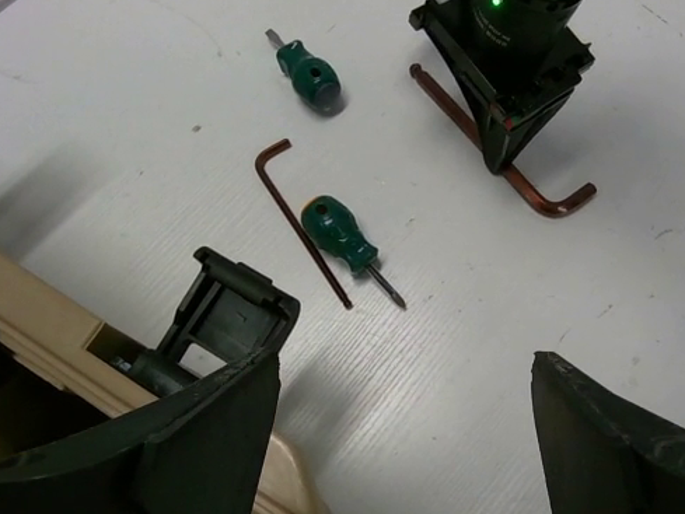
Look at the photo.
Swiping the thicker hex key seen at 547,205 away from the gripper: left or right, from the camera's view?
right

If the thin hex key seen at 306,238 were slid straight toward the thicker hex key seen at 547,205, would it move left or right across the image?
right

